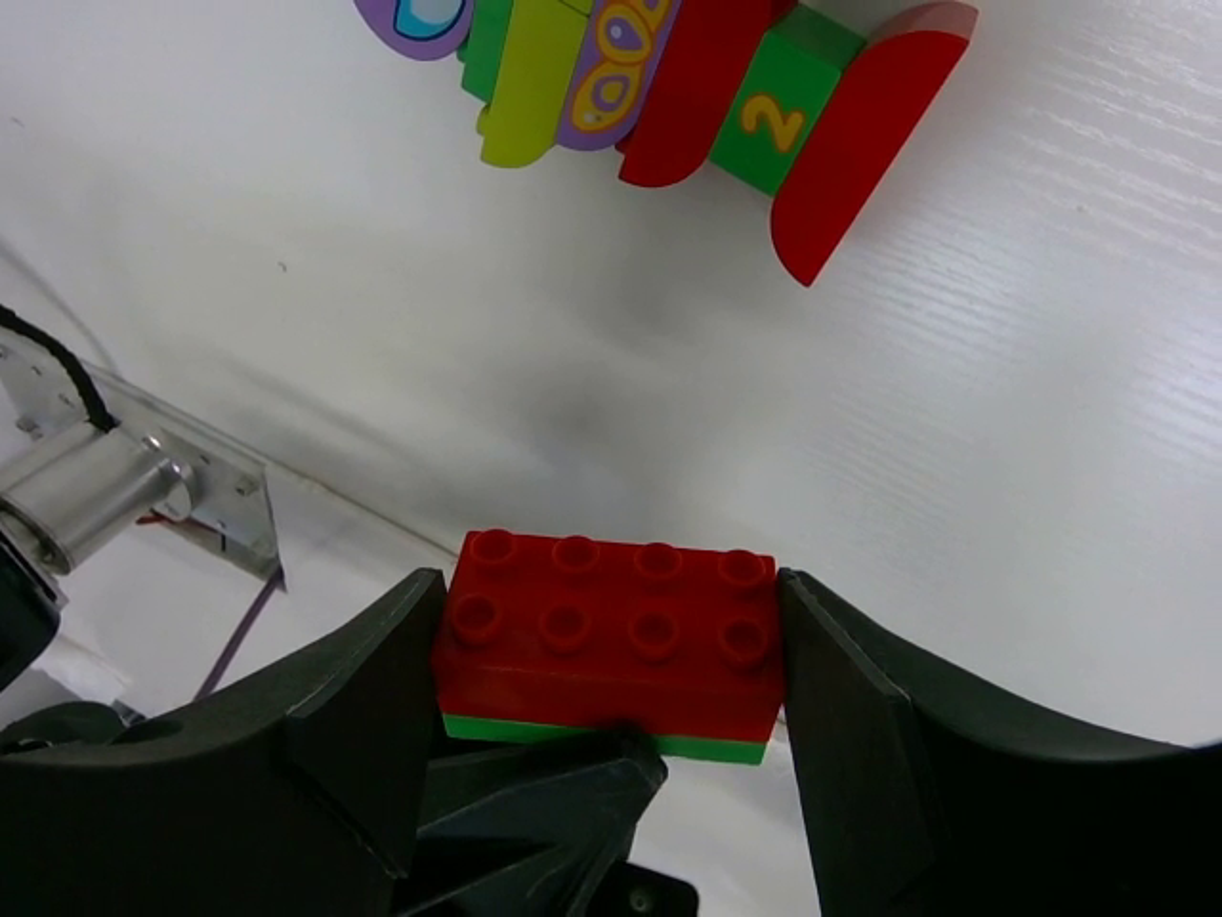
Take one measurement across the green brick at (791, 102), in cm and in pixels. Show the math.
True span ≈ 1.8 cm
Edges: (747, 75), (818, 118)
Span in the image = √((818 − 747)² + (118 − 75)²) = 83 px
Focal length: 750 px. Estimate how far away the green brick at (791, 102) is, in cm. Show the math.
Distance from the camera = focal length × true span ÷ span in the image = 750 × 1.8 ÷ 83 = 16.3 cm
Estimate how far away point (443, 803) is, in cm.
15.2
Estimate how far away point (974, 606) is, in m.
0.278
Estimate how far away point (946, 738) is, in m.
0.069
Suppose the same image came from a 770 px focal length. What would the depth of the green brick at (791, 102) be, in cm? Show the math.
Distance from the camera = focal length × true span ÷ span in the image = 770 × 1.8 ÷ 83 = 16.7 cm
